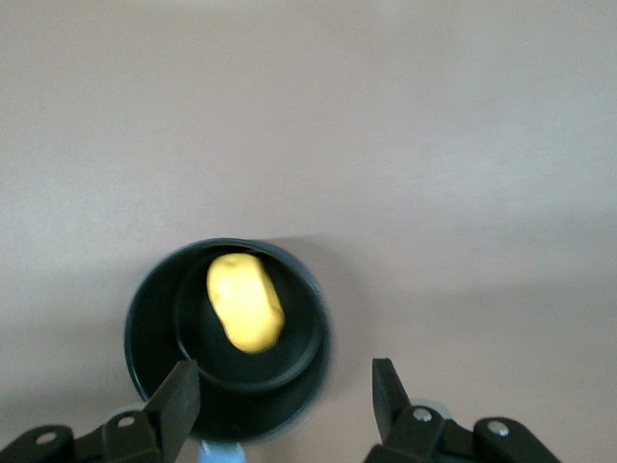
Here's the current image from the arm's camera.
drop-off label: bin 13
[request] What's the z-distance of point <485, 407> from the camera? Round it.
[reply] ~15 in
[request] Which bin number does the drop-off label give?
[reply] Bin 13
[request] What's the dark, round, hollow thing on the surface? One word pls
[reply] Container
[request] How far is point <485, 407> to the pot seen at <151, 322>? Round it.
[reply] ~13 in
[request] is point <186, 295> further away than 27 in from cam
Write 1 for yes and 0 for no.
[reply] 0
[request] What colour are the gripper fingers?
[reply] They're black.
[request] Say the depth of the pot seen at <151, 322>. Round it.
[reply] ~13 in
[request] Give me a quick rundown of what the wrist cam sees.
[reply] A dark round container sits on a plain pale surface with a yellow rounded object inside it. The two black gripper fingers come in from the bottom edge, and a bit of something light blue shows just below the container. The rest of the surface is empty.
